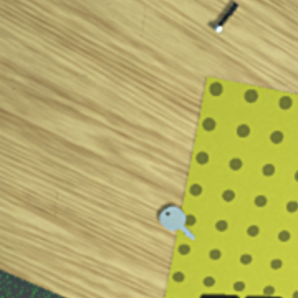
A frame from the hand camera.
Operator: What's the camera depth reading for the bolt at [224, 20] in meters?
Robot: About 0.386 metres.
Operator: For this image, is the camera closer to the point at [43, 296] or not, when compared with the key at [174, 220]? Reply YES or NO.
Robot: NO.
Operator: How far do you reckon the key at [174, 220] is from the point at [47, 224] in meters?
Robot: About 0.120 metres.
Operator: Determine the distance from the bolt at [224, 20] to the point at [43, 296]. Report lengths in meters.
Robot: About 1.171 metres.
Operator: Quick one: depth of the point at [10, 181] in meters?
Robot: About 0.440 metres.
